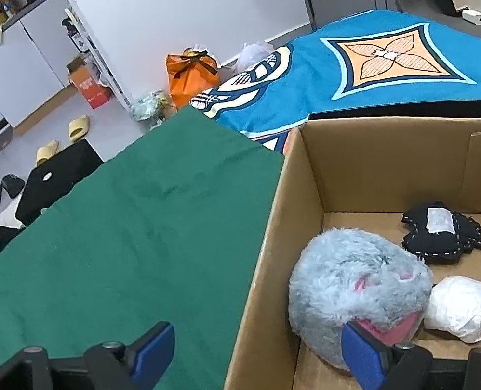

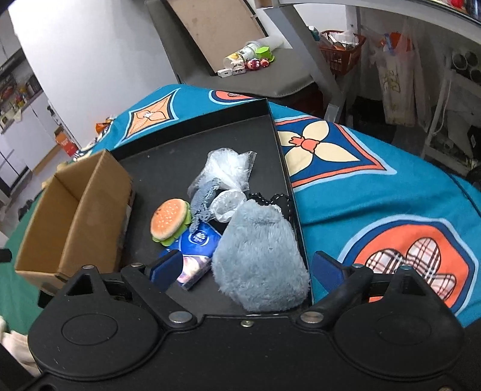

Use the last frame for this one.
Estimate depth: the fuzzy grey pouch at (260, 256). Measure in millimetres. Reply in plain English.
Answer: Approximately 155 millimeters.
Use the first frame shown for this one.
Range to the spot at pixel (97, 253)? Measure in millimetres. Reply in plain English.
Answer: Depth: 382 millimeters.
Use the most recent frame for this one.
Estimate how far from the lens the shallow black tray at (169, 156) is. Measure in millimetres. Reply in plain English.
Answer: I'd say 367 millimeters.
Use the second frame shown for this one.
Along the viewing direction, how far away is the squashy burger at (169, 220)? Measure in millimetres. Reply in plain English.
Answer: Somewhere near 246 millimeters.
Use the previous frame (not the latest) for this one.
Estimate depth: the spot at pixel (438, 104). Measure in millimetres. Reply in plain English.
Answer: Somewhere near 302 millimeters.
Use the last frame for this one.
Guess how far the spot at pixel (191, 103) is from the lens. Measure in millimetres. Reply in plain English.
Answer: Roughly 479 millimeters from the viewpoint.
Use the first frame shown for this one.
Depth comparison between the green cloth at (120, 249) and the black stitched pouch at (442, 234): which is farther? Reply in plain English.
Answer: The green cloth, I'd say.
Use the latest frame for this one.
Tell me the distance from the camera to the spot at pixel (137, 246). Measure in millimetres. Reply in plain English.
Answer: About 269 millimeters.
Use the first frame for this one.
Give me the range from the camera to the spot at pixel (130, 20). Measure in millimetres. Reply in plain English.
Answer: About 1195 millimeters.
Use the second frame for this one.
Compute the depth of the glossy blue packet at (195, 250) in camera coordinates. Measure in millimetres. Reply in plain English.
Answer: 224 millimeters, roughly.
